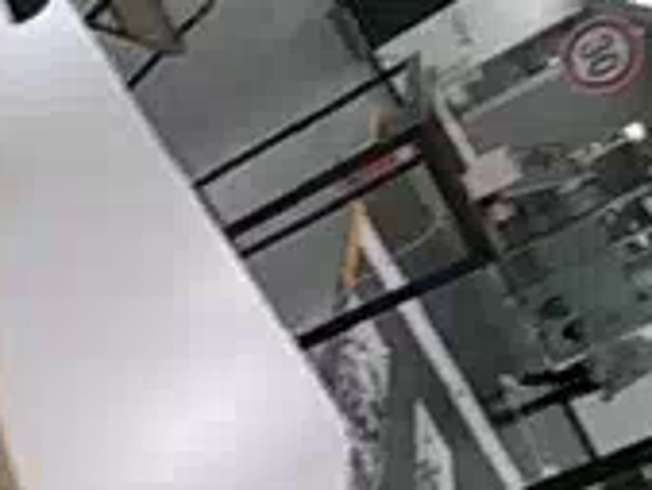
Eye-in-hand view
closer to viewer the surface at (426, 129) vs the surface at (98, 395)	surface at (98, 395)
closest between the surface at (295, 102) and the surface at (499, 383)	surface at (295, 102)
camera depth of the surface at (121, 260) (cm)	57
camera-to-surface at (190, 152) distance (cm)	327
the surface at (553, 310) camera depth (cm)	1137
the surface at (426, 129)–the surface at (499, 383) distance (cm)	641
